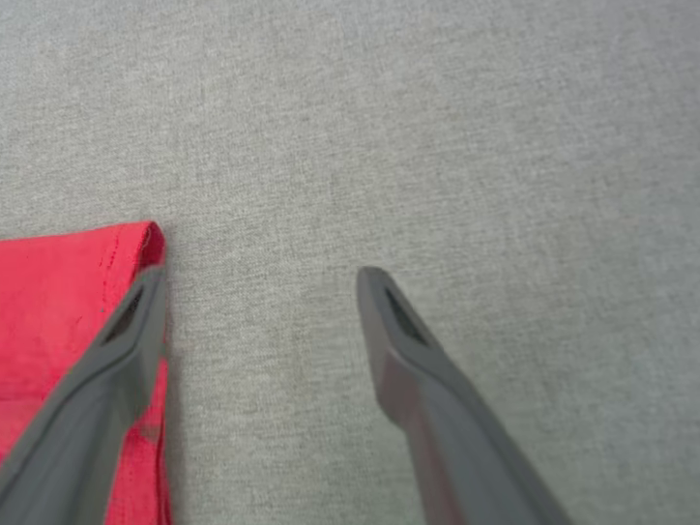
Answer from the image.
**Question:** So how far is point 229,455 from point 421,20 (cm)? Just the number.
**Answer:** 19.5

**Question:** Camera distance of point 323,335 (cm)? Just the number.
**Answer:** 17.7

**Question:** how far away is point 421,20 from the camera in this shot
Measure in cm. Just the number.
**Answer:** 21.2

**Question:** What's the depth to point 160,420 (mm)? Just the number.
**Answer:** 167

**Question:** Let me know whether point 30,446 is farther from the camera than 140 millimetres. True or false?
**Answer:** False.

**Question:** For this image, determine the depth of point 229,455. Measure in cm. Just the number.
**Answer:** 17.0

